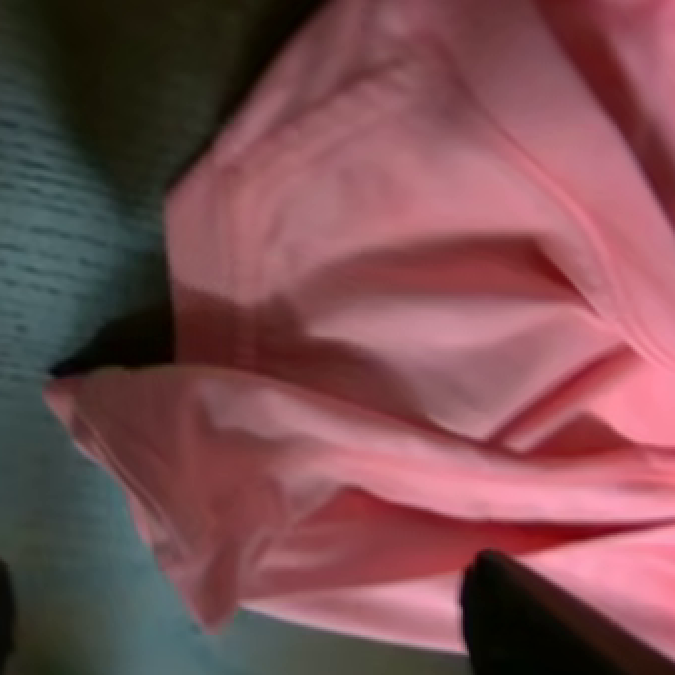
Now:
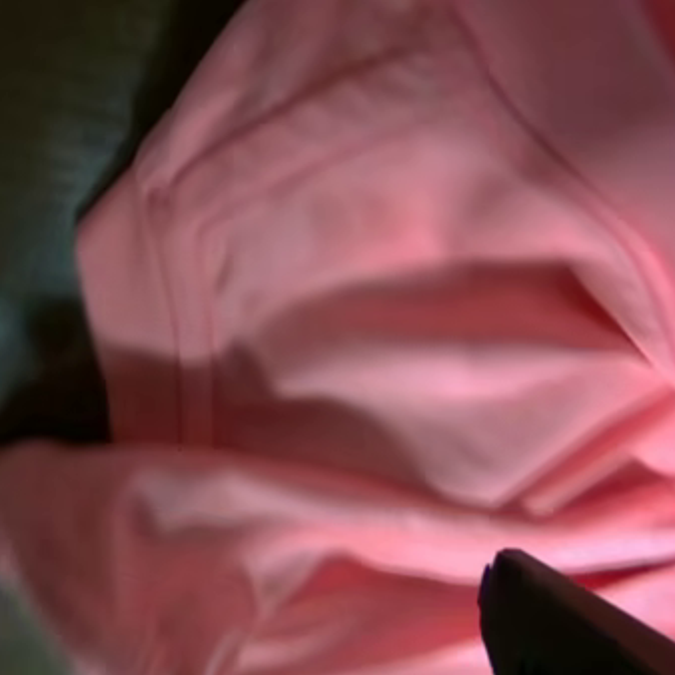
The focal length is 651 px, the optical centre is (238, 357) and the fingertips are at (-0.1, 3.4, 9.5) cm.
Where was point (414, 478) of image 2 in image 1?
[415, 413]
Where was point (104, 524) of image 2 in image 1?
[176, 415]
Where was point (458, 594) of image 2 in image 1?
[451, 524]
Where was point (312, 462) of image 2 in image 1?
[334, 394]
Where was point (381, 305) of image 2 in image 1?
[388, 264]
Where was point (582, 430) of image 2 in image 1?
[551, 378]
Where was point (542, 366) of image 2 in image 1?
[517, 321]
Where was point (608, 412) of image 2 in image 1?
[573, 363]
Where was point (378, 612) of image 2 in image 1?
[384, 537]
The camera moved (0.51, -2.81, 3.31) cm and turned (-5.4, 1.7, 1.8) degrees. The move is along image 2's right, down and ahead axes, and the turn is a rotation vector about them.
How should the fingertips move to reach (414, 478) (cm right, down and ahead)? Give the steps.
In image 1: (415, 413)
Lens distortion: small
With the camera's turn undone = (415, 413) rotated by (5.4, -1.7, -1.8) degrees = (395, 346)
Disparity in y = 346 - 478 = -132 px
Pixels from centre = 346 - 357 = -11 px
Depth = (focal length × move down - pixels from centre × move ahead) / disparity = (651 × (-2.81) - (-11) × 3.31) / (-132) = (-1829.31 - (-36.41)) / (-132) = -1792.9 / (-132) = 13.6 cm
Right of the camera = (x - centre x) × depth / focal length = (414 - 238) × 13.6 / 651 = 3.7 cm
Down from the camera = (y - centre y) × depth / focal length = (478 - 357) × 13.6 / 651 = 2.5 cm
From the fingertips = (right, down, depth) - fingertips = (3.7, 2.5, 13.6) - (-0.1, 3.4, 9.5) = (3.8, -0.9, 4.1) cm
If I closed now, would that point be between the fingertips? no
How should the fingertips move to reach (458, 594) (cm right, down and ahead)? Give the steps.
In image 1: (451, 524)
Lens distortion: small
With the camera's turn undone = (451, 524) rotated by (5.4, -1.7, -1.8) degrees = (430, 453)
Disparity in y = 453 - 594 = -141 px
Pixels from centre = 453 - 357 = 96 px
Depth = (focal length × move down - pixels from centre × move ahead) / disparity = (651 × (-2.81) - 96 × 3.31) / (-141) = (-1829.31 - 317.76) / (-141) = -2147.07 / (-141) = 15.2 cm
Right of the camera = (x - centre x) × depth / focal length = (458 - 238) × 15.2 / 651 = 5.1 cm
Down from the camera = (y - centre y) × depth / focal length = (594 - 357) × 15.2 / 651 = 5.5 cm
From the fingertips = (right, down, depth) - fingertips = (5.1, 5.5, 15.2) - (-0.1, 3.4, 9.5) = (5.2, 2.1, 5.7) cm
If I closed now, would that point be between the fingertips? no
